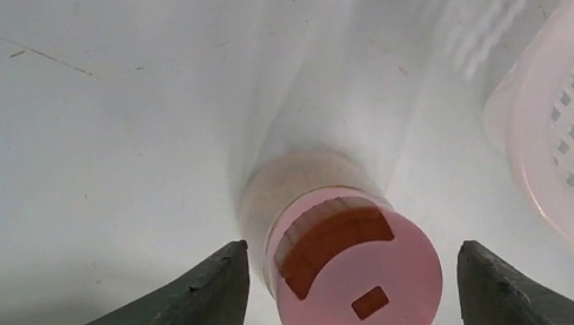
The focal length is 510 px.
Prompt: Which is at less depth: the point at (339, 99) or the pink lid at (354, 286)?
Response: The pink lid at (354, 286).

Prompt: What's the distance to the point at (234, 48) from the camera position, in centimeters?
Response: Roughly 23.0 centimeters.

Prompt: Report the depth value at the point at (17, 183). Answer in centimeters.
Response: Roughly 22.6 centimeters.

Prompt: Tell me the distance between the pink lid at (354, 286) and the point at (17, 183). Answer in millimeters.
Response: Roughly 161 millimeters.

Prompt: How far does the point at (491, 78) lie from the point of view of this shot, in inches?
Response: Roughly 9.6 inches.

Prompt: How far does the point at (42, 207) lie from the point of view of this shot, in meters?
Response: Roughly 0.228 meters.

